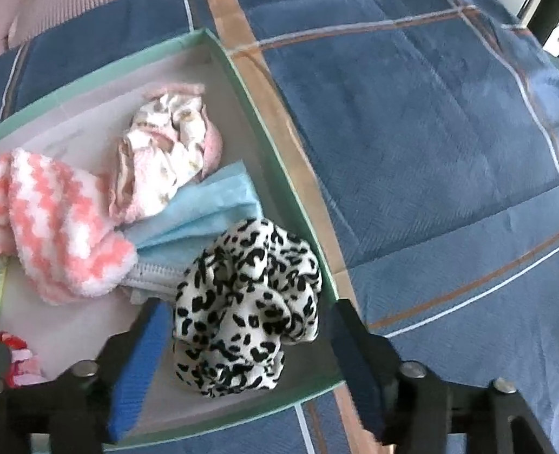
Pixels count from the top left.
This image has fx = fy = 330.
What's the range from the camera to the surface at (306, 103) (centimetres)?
Around 20.0 cm.

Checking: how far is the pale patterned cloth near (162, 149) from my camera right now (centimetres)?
Roughly 16.0 cm.

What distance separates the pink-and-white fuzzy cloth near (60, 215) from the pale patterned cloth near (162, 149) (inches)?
Approximately 2.5 in.

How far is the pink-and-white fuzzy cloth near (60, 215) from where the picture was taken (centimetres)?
That's 13.5 cm.

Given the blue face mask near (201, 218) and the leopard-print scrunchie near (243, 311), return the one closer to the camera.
Should be the leopard-print scrunchie.

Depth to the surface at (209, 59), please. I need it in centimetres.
20.8 cm from the camera.

